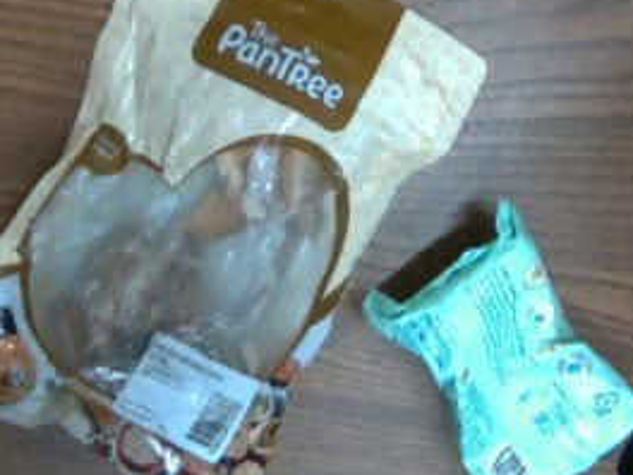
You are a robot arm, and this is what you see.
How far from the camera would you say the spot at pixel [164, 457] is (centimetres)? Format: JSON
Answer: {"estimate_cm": 32.0}
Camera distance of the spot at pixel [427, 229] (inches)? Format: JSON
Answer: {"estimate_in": 13.6}
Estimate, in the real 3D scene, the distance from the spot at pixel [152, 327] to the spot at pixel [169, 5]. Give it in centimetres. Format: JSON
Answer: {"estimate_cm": 12.9}
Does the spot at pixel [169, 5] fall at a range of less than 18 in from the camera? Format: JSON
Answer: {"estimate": true}
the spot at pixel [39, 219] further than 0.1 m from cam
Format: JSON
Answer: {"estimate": true}
